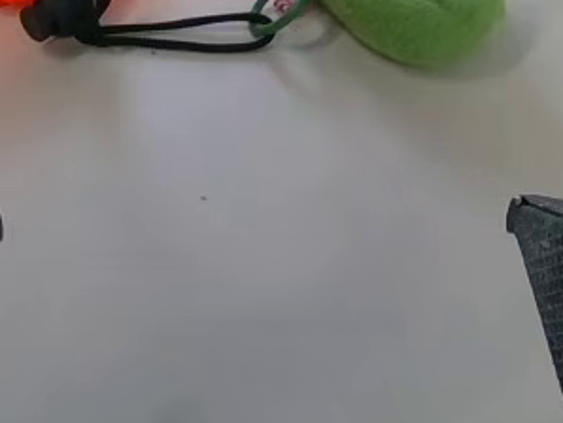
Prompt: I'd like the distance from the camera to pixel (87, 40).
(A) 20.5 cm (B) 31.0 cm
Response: (A) 20.5 cm

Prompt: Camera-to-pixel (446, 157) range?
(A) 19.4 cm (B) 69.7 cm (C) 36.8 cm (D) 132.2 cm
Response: (A) 19.4 cm

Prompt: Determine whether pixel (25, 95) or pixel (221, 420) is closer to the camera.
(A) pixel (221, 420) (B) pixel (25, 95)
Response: (A) pixel (221, 420)

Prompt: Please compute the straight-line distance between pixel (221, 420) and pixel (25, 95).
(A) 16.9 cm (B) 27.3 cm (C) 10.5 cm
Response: (C) 10.5 cm

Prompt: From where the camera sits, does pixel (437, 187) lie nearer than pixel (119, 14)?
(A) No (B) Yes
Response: (B) Yes

